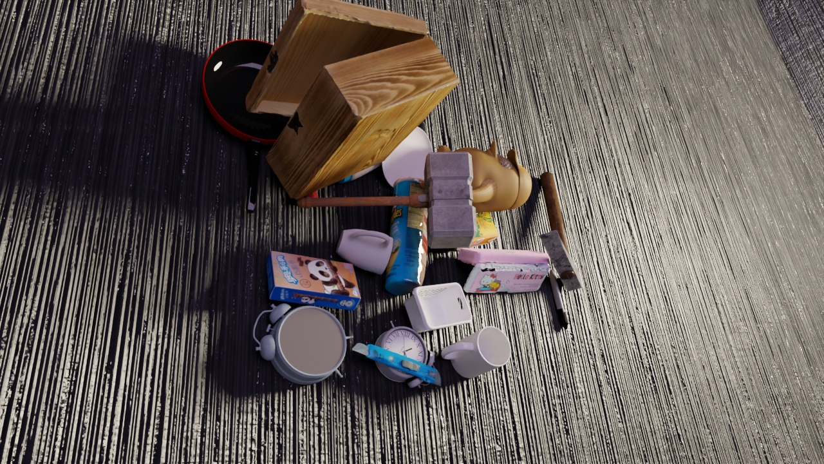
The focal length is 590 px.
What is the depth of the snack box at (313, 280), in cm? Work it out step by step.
Opposite edges: (266, 276), (359, 288)
Real size parallel to the image plane ≈ 15.8 cm
Size in pixels = √((359 - 266)² + (288 - 276)²) = 94 px
Distance = focal length × real size / size in pixels = 590 × 15.8 / 94 = 99.2 cm
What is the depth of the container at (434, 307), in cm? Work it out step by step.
Opposite edges: (407, 313), (467, 300)
Real size parallel to the image plane ≈ 11.4 cm
Size in pixels = √((467 - 407)² + (313 - 300)²) = 61 px
Distance = focal length × real size / size in pixels = 590 × 11.4 / 61 = 110.3 cm
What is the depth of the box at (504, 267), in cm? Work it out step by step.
Opposite edges: (457, 258), (549, 258)
Real size parallel to the image plane ≈ 19.1 cm
Size in pixels = 549 - 457 = 92 px
Distance = focal length × real size / size in pixels = 590 × 19.1 / 92 = 122.5 cm
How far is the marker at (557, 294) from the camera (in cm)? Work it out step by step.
Opposite edges: (550, 270), (565, 328)
Real size parallel to the image plane ≈ 13.1 cm
Size in pixels = √((565 - 550)² + (328 - 270)²) = 60 px
Distance = focal length × real size / size in pixels = 590 × 13.1 / 60 = 128.8 cm
